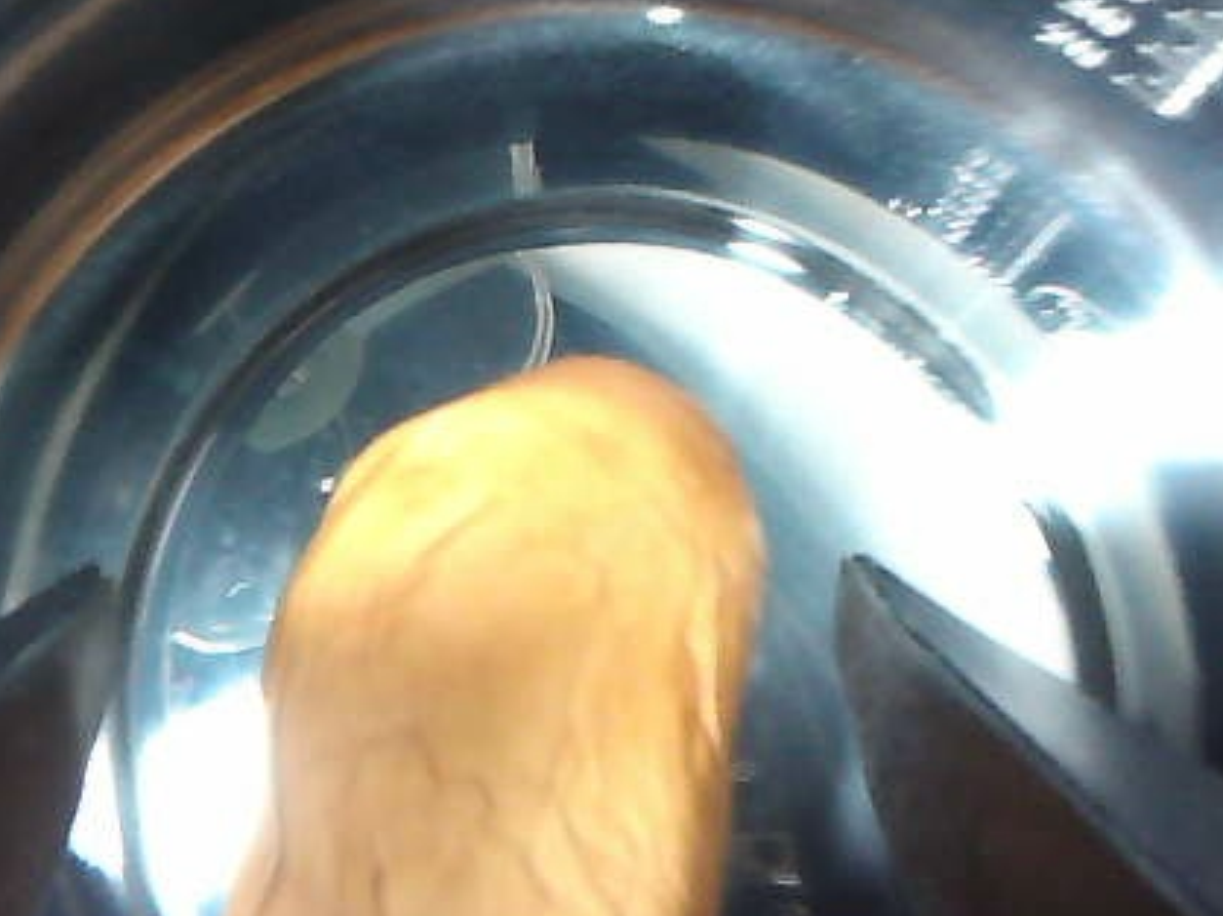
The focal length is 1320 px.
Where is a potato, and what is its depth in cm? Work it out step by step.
Location: (504, 671)
Edge pixels: (270, 658), (736, 720)
Size in pixels = √((736 − 270)² + (720 − 658)²) = 470 px
Real size ≈ 4.3 cm
Distance = focal length × real size / size in pixels = 1320 × 4.3 / 470 = 12.1 cm
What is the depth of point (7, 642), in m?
0.107
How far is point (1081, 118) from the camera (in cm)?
15.8
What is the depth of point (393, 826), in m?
0.114
